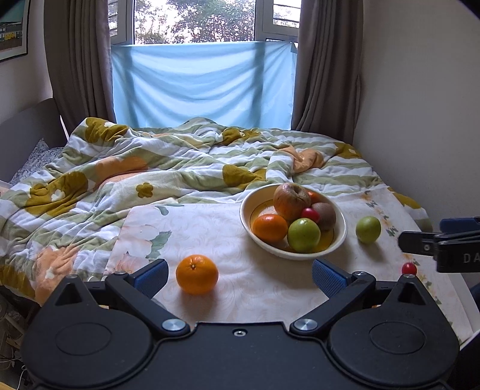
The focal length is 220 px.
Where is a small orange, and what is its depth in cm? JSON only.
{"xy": [270, 228], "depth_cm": 33.4}
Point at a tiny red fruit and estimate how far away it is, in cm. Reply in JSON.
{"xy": [309, 213], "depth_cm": 35.8}
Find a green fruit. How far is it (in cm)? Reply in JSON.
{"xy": [304, 232], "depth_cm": 32.6}
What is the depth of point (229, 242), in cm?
37.0
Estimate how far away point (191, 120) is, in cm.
127.3
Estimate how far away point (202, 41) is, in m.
1.15
